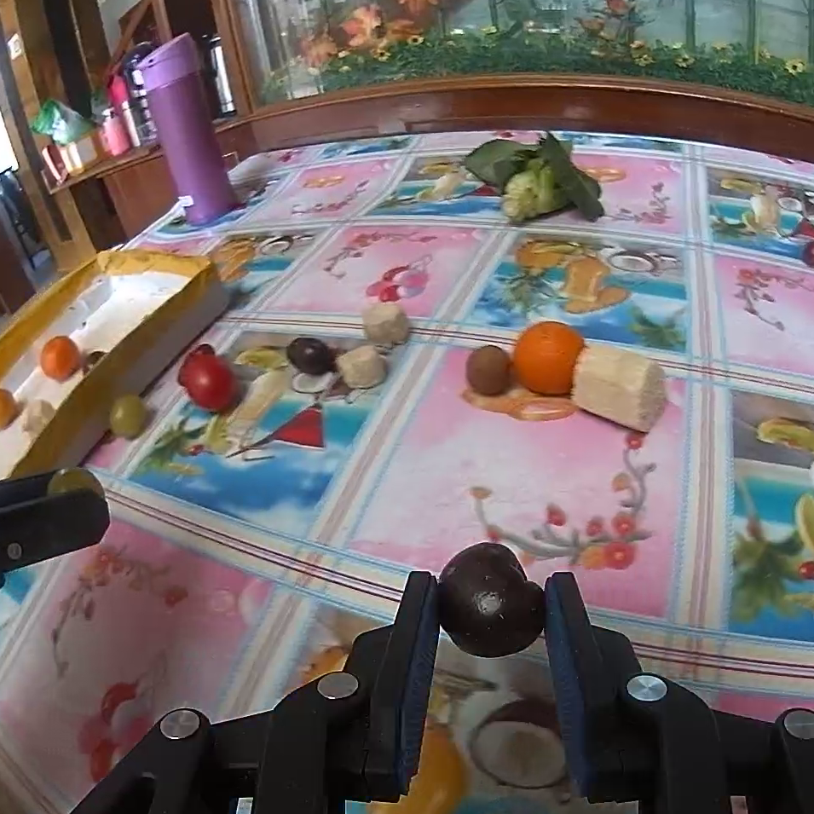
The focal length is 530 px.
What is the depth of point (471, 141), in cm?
48.3
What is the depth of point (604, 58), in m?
0.939
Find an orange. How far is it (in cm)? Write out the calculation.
Pixel: (547, 349)
Opposite edges: (535, 392), (556, 322)
Apparent size = √((556 − 535)² + (392 − 322)²) = 73 px
Real size ≈ 3.3 cm
Distance = focal length × real size / apparent size = 530 × 3.3 / 73 = 24.0 cm
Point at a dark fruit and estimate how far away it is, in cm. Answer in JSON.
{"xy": [490, 607], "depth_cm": 11.2}
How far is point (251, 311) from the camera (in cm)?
32.6
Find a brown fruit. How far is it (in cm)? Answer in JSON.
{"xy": [490, 365], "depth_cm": 23.5}
